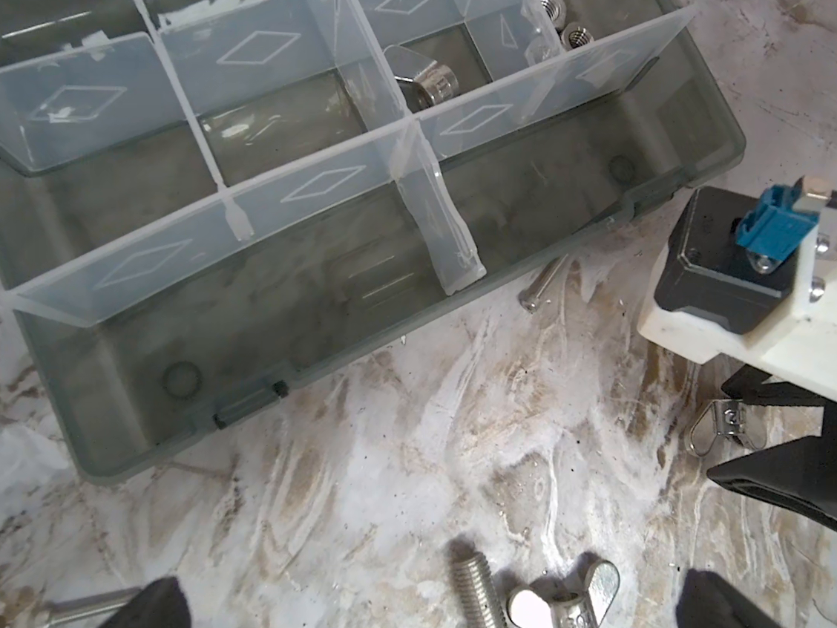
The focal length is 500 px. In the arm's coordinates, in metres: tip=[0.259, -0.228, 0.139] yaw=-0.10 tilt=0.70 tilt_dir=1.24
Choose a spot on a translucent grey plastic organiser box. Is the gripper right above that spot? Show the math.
Translucent grey plastic organiser box: pixel (136, 85)
Spot straight below the gripper: (375, 513)
Error right in the picture ≈ -0.100 m
Error up in the picture ≈ 0.158 m
Picture right, in the arm's axes = (cos(yaw), sin(yaw)) = (cos(-0.10), sin(-0.10)) = (0.995, -0.100)
Picture up, in the arm's axes = (-sin(yaw), cos(yaw)) = (0.100, 0.995)
Move = error right · picture right + error up · picture up = -0.100 · (0.995, -0.100) + 0.158 · (0.100, 0.995) = (-0.084, 0.167) m
New position = tip + move = (0.259, -0.228) + (-0.084, 0.167) = (0.175, -0.061) m
Distance to move = √((-0.084)² + 0.167²) = 0.187 m
Lined up (within 0.02 m)? 0.187 ≥ 0.02, so no
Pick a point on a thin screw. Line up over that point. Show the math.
Thin screw: pixel (468, 571)
Spot straight below the gripper: (375, 513)
Error right in the picture ≈ 0.038 m
Error up in the picture ≈ -0.021 m
Picture right, in the arm's axes = (cos(yaw), sin(yaw)) = (cos(-0.10), sin(-0.10)) = (0.995, -0.100)
Picture up, in the arm's axes = (-sin(yaw), cos(yaw)) = (0.100, 0.995)
Move = error right · picture right + error up · picture up = 0.038 · (0.995, -0.100) + (-0.021) · (0.100, 0.995) = (0.036, -0.025) m
New position = tip + move = (0.259, -0.228) + (0.036, -0.025) = (0.295, -0.253) m
Distance to move = √(0.036² + (-0.025)²) = 0.044 m
Lined up to begin with (within 0.02 m)? 0.044 ≥ 0.02, so no
